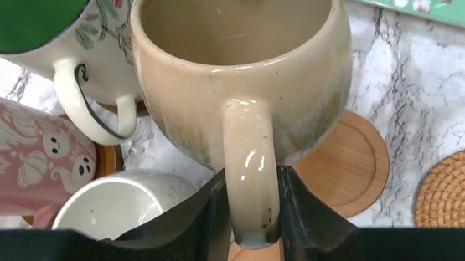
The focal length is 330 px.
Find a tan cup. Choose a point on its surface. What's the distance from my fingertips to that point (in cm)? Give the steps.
Where the fingertips would meet: pixel (255, 173), depth: about 14.9 cm
Tan cup: pixel (243, 53), depth: about 19.2 cm
Forward = object depth - fingertip depth = 19.2 - 14.9 = 4.3 cm
Right of the fingertips: about -0.9 cm
Down from the fingertips: about -6.4 cm
Distance = sqrt(forward^2 + right^2 + down^2) = sqrt(4.3^2 + (-0.9)^2 + (-6.4)^2) = 7.8 cm
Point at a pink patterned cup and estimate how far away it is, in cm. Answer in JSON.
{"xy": [33, 166], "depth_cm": 22.7}
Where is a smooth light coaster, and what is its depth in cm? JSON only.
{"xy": [348, 166], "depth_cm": 26.4}
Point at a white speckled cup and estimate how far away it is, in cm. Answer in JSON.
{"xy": [117, 200], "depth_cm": 23.3}
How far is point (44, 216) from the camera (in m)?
0.252
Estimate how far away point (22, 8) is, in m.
0.249
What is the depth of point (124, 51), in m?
0.241
